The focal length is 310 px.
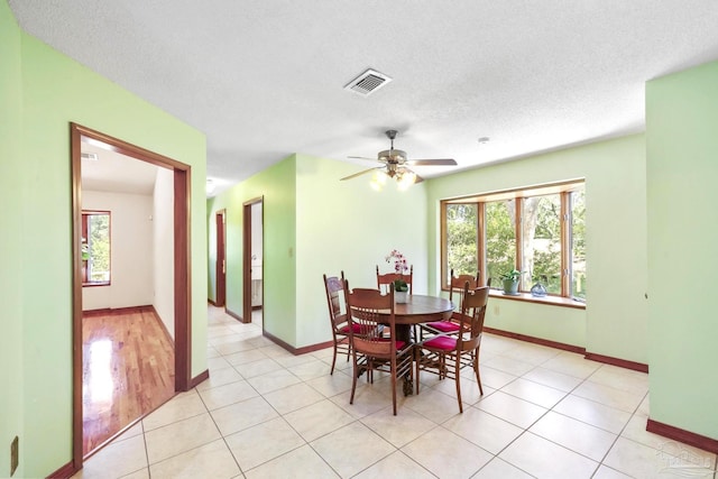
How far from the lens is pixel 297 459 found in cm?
193

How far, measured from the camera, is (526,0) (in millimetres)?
1427

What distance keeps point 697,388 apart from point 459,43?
2.69m

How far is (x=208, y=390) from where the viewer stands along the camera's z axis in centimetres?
286

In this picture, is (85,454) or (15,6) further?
(85,454)

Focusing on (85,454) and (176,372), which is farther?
(176,372)

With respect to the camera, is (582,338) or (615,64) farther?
(582,338)

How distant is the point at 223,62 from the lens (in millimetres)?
1894

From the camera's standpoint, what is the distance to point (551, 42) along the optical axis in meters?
1.72

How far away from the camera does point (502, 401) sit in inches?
103

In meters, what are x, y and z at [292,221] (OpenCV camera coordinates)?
(-0.83, -0.22, 3.82)

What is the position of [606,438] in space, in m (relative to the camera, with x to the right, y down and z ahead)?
(1.70, 1.36, 2.10)

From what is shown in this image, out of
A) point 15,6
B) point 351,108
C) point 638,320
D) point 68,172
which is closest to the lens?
point 15,6

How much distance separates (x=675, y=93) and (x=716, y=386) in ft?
6.39

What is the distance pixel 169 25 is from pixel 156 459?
8.28ft

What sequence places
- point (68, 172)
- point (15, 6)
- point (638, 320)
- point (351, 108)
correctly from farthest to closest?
1. point (638, 320)
2. point (351, 108)
3. point (68, 172)
4. point (15, 6)

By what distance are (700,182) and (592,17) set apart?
54.4 inches

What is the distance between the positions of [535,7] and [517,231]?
12.1ft

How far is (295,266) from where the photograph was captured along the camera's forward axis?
12.3 ft

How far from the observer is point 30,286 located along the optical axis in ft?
5.43

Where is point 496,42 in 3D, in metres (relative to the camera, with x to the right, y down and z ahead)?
(0.77, -1.11, 1.72)

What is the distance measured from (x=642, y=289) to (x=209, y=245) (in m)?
7.62

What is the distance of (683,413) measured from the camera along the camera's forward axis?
2059 millimetres
